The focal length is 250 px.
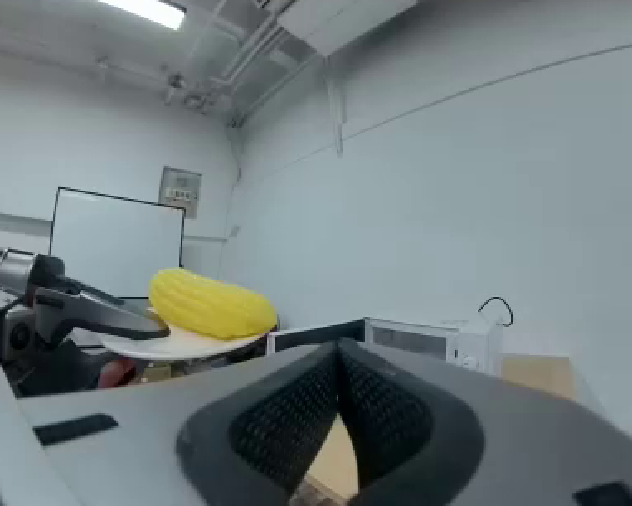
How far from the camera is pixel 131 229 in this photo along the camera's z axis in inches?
80.47

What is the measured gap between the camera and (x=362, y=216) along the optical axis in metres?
1.539

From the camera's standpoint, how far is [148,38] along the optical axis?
1.622 meters

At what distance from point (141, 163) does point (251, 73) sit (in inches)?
60.09

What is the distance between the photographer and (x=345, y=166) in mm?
1660

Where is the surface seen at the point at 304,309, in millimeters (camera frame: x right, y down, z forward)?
(-90, 426, 1904)

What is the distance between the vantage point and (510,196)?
90.6 cm

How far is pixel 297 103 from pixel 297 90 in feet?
0.559

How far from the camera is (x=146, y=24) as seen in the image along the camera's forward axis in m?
1.463

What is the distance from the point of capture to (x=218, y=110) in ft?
9.041

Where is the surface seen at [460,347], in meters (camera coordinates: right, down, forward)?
(0.365, 0.256, 0.580)

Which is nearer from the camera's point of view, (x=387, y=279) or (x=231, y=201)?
(x=387, y=279)

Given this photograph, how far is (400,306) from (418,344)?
2.097ft

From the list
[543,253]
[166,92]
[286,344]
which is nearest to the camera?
[286,344]

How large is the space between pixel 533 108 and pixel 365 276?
4.179 ft

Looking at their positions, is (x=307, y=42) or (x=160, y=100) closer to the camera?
(x=307, y=42)

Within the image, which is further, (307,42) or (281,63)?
(281,63)

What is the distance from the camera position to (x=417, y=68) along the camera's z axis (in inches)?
48.74

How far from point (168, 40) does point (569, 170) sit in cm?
312.0

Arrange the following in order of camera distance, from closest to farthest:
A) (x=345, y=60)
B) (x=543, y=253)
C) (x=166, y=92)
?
(x=543, y=253) < (x=345, y=60) < (x=166, y=92)

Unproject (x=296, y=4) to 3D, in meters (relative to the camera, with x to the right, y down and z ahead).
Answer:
(-0.172, -1.571, 1.143)

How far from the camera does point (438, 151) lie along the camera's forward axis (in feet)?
3.811

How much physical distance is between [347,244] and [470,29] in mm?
1579
